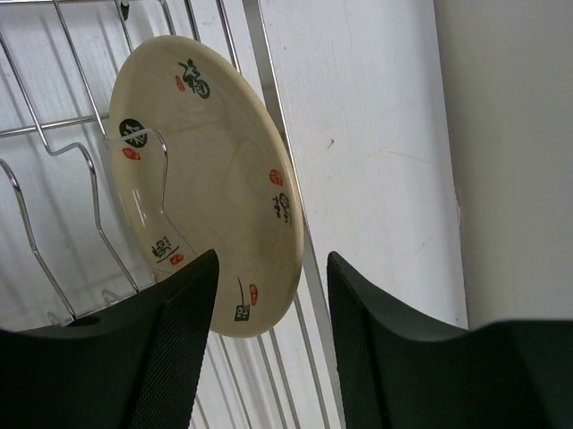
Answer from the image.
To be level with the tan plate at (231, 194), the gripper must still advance 0.036 metres.
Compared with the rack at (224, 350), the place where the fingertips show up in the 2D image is higher.
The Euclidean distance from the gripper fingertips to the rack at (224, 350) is 0.175 metres.
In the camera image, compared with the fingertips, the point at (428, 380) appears lower.
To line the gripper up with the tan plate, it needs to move 0.021 metres to the left.
